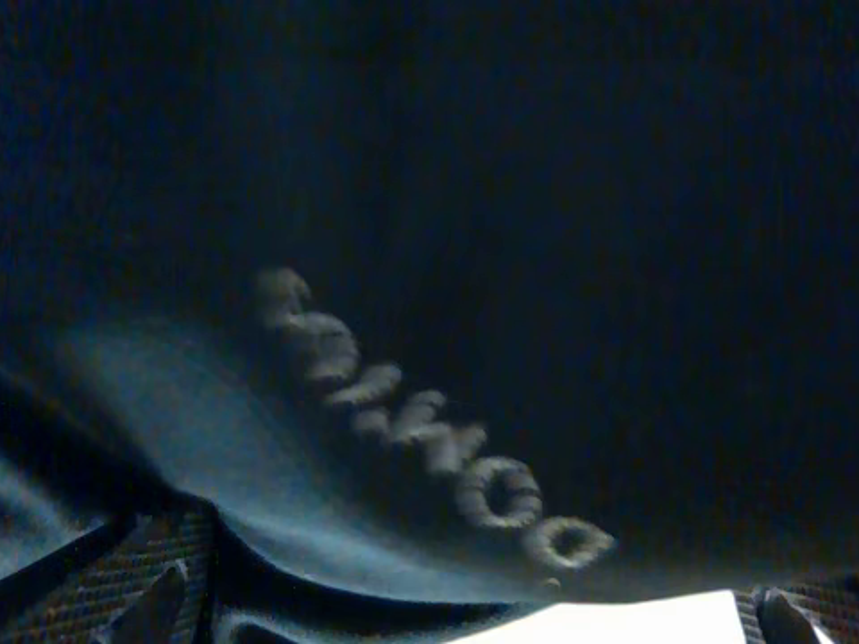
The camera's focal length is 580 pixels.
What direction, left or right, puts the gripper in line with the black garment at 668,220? Right
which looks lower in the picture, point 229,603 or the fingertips Point 229,603
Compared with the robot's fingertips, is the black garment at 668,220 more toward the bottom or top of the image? Top
